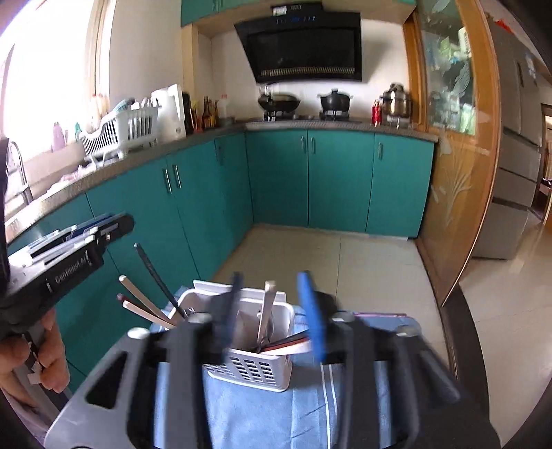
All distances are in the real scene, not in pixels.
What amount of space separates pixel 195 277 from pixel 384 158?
1.305 m

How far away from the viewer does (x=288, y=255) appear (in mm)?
1355

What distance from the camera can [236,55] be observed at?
149.0cm

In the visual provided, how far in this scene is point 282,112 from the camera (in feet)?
4.612

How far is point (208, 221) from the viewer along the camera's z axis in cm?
107.5

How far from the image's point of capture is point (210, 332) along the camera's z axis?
0.075 metres

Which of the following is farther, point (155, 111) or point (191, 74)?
point (191, 74)

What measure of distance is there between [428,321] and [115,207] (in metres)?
1.434

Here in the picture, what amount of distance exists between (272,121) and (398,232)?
3.903 ft

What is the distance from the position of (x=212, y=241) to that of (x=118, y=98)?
3.514ft

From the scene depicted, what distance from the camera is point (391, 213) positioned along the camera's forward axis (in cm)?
132.8

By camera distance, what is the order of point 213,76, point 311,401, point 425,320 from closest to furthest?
1. point 311,401
2. point 425,320
3. point 213,76

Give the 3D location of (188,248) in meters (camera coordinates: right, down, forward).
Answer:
(-0.397, 0.112, 0.935)

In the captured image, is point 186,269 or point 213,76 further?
point 213,76

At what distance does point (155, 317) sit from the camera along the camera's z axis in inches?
7.15

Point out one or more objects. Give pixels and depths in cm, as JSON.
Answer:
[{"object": "white utensil caddy", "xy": [254, 371], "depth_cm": 22.3}]

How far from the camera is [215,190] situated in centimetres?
110.9

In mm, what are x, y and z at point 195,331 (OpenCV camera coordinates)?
(-30, 41, 70)
